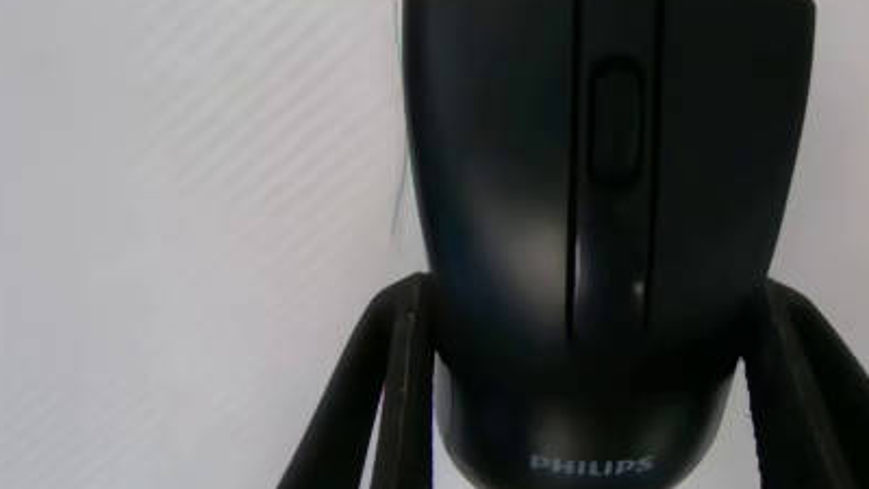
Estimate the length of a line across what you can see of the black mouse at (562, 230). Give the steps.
True size: about 5.4 cm
Edges: (424, 230), (778, 230)
Size in pixels = 778 - 424 = 354 px
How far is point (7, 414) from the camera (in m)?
0.220
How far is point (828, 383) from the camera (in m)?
0.099
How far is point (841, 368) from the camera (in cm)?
9.8
